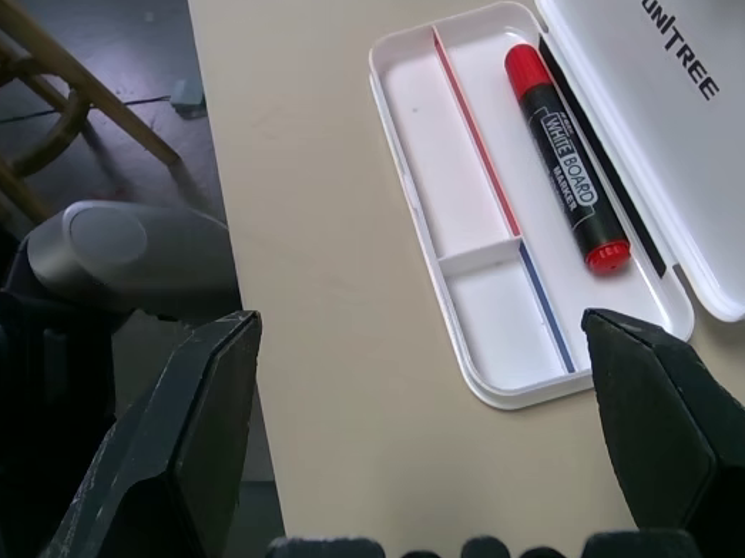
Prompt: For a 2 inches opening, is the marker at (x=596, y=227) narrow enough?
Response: yes

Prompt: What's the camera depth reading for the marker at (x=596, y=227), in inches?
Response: about 8.6 inches

